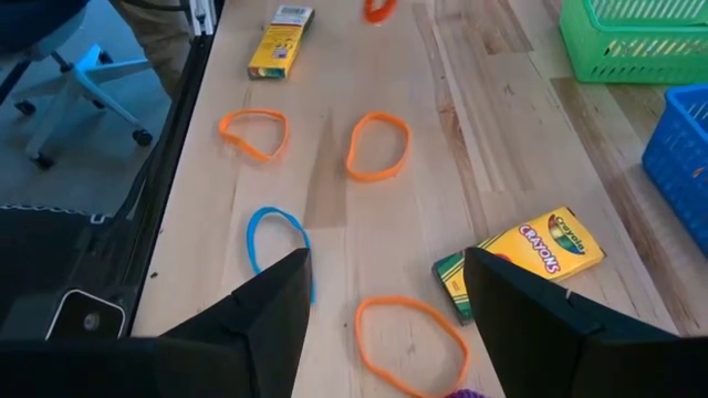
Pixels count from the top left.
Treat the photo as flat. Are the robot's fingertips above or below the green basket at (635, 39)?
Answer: The robot's fingertips appear below the green basket at (635, 39) in the photo.
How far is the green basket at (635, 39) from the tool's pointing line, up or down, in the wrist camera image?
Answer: Move 7.4 centimeters up.
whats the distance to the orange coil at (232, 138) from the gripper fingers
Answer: The gap is 22.4 centimeters.
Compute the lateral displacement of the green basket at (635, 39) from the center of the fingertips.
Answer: Maybe 19.5 centimeters right.
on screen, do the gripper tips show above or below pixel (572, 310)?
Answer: In the camera image, the gripper tips are above pixel (572, 310).
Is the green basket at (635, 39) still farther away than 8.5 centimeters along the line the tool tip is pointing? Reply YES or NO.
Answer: YES
